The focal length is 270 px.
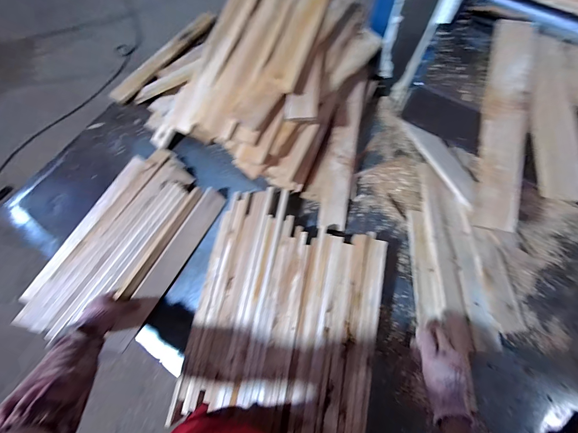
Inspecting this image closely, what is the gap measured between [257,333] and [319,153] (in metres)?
0.496

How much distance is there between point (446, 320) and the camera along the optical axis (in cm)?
63.8

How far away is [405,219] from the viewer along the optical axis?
75.3 centimetres

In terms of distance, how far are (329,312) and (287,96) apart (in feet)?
1.683

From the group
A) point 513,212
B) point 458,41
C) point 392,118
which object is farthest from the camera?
point 392,118

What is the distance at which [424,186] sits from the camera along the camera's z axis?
755 mm

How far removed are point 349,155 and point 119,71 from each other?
198.6 centimetres

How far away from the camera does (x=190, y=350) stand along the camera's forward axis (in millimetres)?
621

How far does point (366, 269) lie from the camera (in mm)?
656

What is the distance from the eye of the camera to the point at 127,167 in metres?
0.836

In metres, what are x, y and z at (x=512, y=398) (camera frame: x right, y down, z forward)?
(0.504, 0.410, 0.615)

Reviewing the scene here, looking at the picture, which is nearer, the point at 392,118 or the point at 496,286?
the point at 496,286

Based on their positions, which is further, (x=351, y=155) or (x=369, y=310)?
(x=351, y=155)

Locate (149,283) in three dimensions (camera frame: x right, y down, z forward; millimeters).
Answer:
(-356, 173, 698)

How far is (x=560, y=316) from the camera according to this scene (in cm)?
66.5

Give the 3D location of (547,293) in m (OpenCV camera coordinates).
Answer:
(0.638, 0.191, 0.673)

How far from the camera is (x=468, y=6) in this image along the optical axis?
2.028 feet

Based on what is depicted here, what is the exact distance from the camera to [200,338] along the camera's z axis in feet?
2.057

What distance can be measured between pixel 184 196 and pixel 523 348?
3.015ft

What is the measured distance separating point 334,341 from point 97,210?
2.466 feet

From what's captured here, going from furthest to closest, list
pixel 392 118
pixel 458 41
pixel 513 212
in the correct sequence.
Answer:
pixel 392 118
pixel 458 41
pixel 513 212

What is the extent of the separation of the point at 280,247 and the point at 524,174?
1.724 ft

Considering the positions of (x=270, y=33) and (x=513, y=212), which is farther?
(x=270, y=33)
